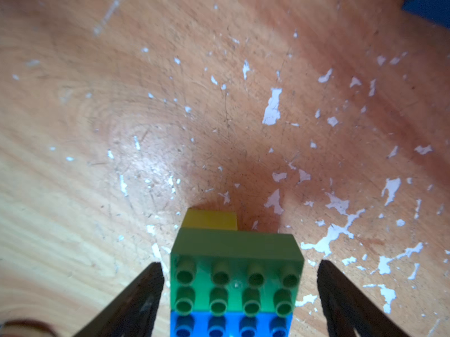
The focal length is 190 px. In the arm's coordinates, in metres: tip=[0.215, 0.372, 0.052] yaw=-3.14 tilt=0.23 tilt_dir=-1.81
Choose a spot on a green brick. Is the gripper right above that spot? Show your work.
Green brick: pixel (236, 279)
Where the gripper would land: (243, 272)
Offset right in the image ≈ -0.004 m
Offset up in the image ≈ 0.002 m
Image right, in the arm's axes = (cos(yaw), sin(yaw)) = (cos(-3.14), sin(-3.14)) = (-1.000, -0.002)
Image up, in the arm's axes = (-sin(yaw), cos(yaw)) = (0.002, -1.000)
Move = offset right * image right + offset up * image up = -0.004 * (-1.000, -0.002) + 0.002 * (0.002, -1.000) = (0.004, -0.002) m
New position = tip + move = (0.215, 0.372) + (0.004, -0.002) = (0.219, 0.370) m
Length of the move = sqrt(0.004^2 + (-0.002)^2) = 0.004 m
Lined up (within 0.02 m)? 0.004 < 0.02, so yes
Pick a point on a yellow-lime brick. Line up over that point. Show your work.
Yellow-lime brick: pixel (211, 219)
Where the gripper would land: (243, 272)
Offset right in the image ≈ -0.018 m
Offset up in the image ≈ 0.015 m
Image right, in the arm's axes = (cos(yaw), sin(yaw)) = (cos(-3.14), sin(-3.14)) = (-1.000, -0.002)
Image up, in the arm's axes = (-sin(yaw), cos(yaw)) = (0.002, -1.000)
Move = offset right * image right + offset up * image up = -0.018 * (-1.000, -0.002) + 0.015 * (0.002, -1.000) = (0.018, -0.015) m
New position = tip + move = (0.215, 0.372) + (0.018, -0.015) = (0.233, 0.357) m
Length of the move = sqrt(0.018^2 + (-0.015)^2) = 0.023 m
Lined up before moving (within 0.02 m)? 0.023 >= 0.02, so no
